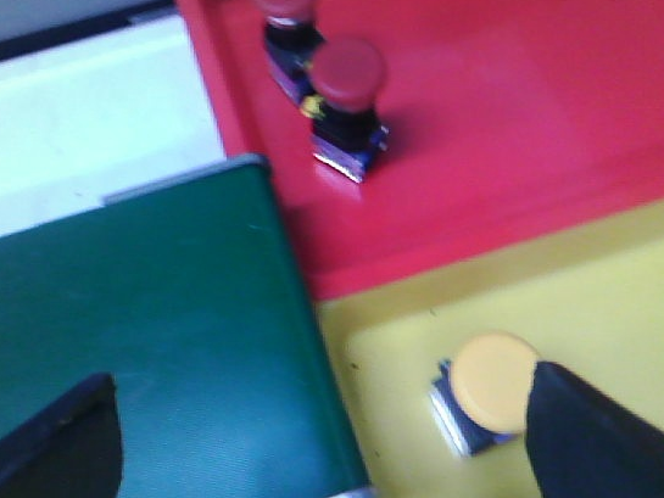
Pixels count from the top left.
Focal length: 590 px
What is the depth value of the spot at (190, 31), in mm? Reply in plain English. The camera is separated from the spot at (190, 31) by 387 mm.
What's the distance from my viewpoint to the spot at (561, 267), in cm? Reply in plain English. From where the picture was taken, the spot at (561, 267) is about 32.9 cm away.
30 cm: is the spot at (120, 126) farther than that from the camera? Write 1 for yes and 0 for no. 1
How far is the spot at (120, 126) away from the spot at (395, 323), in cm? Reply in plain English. A straight line from the spot at (120, 126) to the spot at (395, 323) would be 22.4 cm long.
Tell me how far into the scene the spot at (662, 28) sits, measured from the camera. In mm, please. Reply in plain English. The camera is separated from the spot at (662, 28) by 394 mm.
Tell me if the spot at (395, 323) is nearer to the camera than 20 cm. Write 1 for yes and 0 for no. 0
